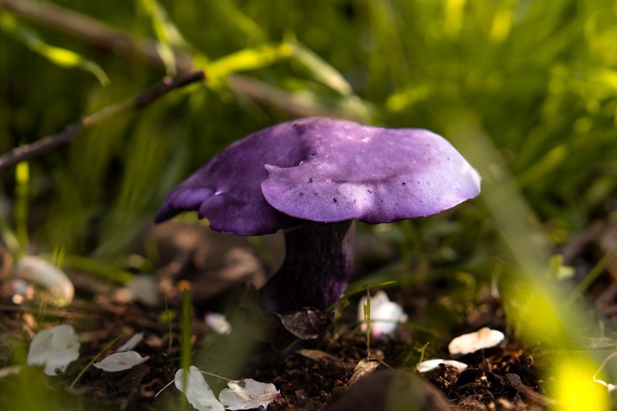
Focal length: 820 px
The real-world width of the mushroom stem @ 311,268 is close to 0.7 in.
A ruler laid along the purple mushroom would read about 2.9 in.
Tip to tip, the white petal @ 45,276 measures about 0.7 in.
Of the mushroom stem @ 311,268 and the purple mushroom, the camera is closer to the purple mushroom.
